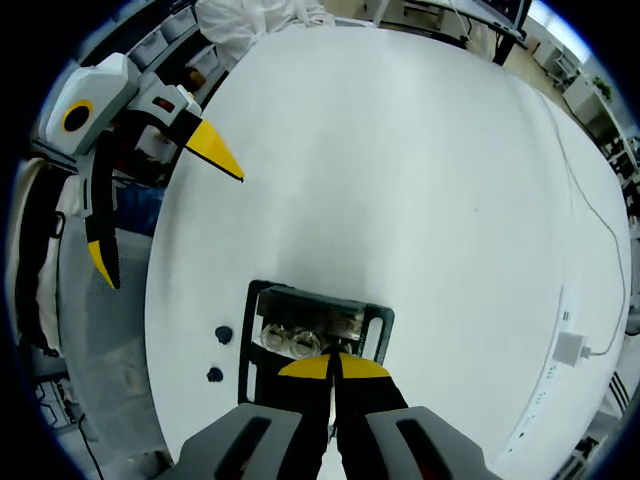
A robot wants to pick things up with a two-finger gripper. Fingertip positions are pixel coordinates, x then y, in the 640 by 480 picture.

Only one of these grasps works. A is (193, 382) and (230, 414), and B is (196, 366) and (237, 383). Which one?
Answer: B

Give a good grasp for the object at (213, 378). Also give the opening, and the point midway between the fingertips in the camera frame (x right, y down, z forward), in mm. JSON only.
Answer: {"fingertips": [[209, 353], [224, 395]], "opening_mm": 55, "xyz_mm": [-129, 137, 187]}

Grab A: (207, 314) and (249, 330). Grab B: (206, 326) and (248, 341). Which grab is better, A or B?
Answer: B

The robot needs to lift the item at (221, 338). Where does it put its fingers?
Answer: [[218, 316], [234, 351]]

